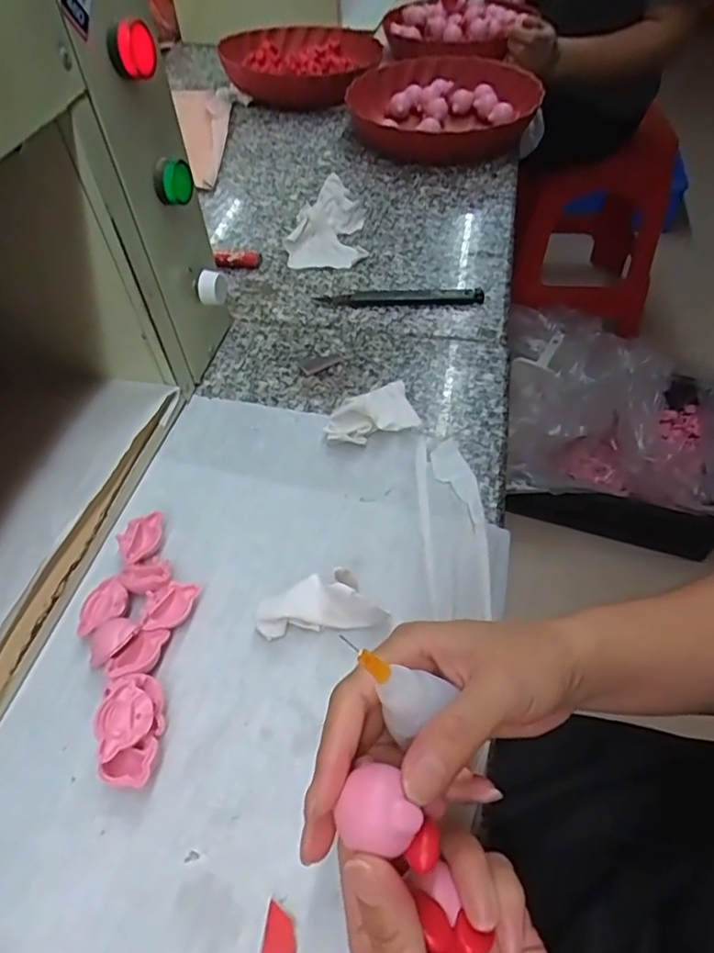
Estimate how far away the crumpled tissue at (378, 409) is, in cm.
44.0
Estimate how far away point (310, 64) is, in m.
0.84
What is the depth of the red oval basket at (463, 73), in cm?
74.1
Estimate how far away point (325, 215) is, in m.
0.61
